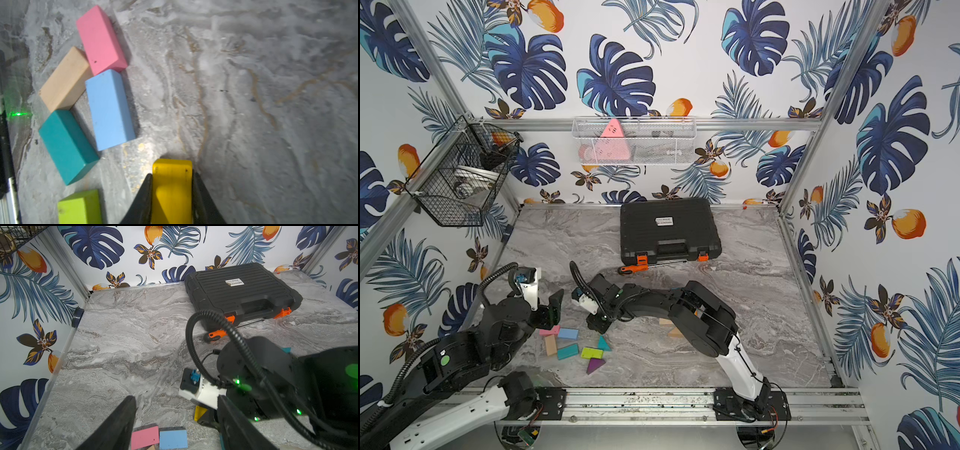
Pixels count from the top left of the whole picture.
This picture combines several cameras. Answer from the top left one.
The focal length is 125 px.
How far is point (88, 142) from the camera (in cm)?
11.8
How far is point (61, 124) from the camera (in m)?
0.112
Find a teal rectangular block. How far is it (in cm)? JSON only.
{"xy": [66, 145], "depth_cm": 10.8}
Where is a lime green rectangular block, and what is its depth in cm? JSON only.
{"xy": [79, 207], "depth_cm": 9.9}
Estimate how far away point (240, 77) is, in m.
0.095
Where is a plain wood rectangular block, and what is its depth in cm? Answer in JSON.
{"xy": [64, 79], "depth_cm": 11.6}
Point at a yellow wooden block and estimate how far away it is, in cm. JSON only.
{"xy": [171, 197], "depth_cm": 7.7}
